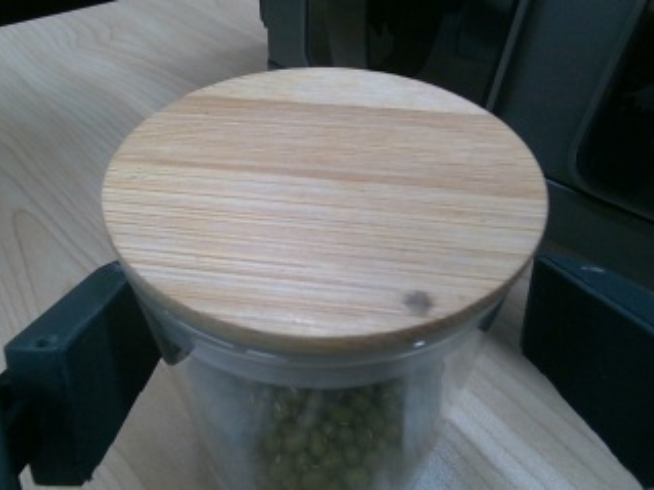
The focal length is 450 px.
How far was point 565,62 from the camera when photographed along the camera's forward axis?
131mm

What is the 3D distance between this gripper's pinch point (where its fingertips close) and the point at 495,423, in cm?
6.3

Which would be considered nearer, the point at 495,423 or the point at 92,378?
the point at 92,378

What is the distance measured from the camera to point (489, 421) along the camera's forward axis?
126 mm

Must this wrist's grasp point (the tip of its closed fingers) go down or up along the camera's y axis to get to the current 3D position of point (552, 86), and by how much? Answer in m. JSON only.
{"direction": "up", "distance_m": 0.054}

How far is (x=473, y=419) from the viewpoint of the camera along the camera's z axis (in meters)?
0.13

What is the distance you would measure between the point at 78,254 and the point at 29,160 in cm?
8.8

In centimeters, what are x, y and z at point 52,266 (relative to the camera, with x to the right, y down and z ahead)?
(-10.8, 0.8, 16.9)

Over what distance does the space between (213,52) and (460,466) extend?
0.32m

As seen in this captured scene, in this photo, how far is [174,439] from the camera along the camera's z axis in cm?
12.2

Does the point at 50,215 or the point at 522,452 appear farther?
the point at 50,215

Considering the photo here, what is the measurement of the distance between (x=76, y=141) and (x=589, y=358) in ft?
0.83

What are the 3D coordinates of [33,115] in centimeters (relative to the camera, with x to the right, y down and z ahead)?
(-17.9, -7.9, 26.2)

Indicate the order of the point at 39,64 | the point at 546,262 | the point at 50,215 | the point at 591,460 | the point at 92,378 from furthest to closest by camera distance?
the point at 39,64 > the point at 50,215 > the point at 591,460 > the point at 546,262 > the point at 92,378

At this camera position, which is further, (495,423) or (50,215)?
(50,215)

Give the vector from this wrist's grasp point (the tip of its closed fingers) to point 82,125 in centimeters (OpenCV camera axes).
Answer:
(-14.6, -7.6, 13.8)

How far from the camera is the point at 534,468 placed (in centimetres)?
11.8

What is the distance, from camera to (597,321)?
0.08 meters

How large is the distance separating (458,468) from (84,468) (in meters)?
0.09

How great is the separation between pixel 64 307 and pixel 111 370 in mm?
12

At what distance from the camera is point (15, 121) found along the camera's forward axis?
256 mm

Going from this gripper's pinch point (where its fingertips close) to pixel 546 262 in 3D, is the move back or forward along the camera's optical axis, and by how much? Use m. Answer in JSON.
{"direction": "back", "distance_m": 0.024}

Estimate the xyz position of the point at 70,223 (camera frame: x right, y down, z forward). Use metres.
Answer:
(-0.111, -0.009, 0.187)

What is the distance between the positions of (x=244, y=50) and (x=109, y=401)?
0.32m

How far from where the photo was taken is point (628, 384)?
74 mm

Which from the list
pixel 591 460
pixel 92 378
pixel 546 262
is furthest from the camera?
pixel 591 460

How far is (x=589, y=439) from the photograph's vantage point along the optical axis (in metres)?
0.12
